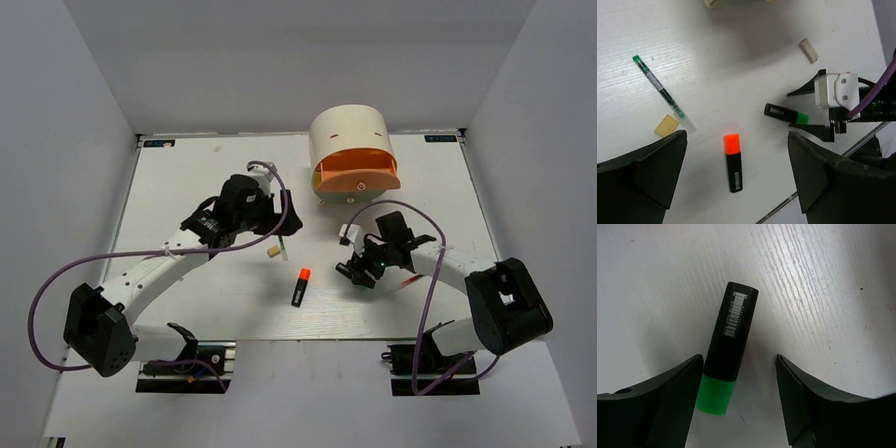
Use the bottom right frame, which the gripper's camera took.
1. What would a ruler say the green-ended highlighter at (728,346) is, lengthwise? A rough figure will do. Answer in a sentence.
I'd put the green-ended highlighter at (728,346) at 0.10 m.
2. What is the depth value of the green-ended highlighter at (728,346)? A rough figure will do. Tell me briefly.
Roughly 0.14 m.
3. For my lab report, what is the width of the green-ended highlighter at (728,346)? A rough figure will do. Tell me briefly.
Around 0.03 m across.
